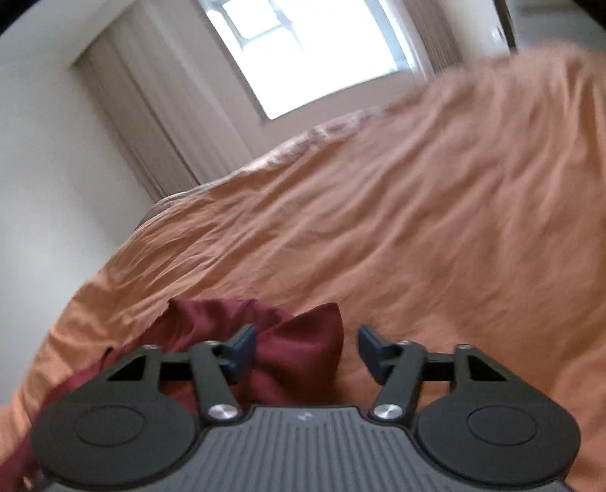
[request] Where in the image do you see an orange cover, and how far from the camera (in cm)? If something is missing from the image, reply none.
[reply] (416,226), 24.1 centimetres
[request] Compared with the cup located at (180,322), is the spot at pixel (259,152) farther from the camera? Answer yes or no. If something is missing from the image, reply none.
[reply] none
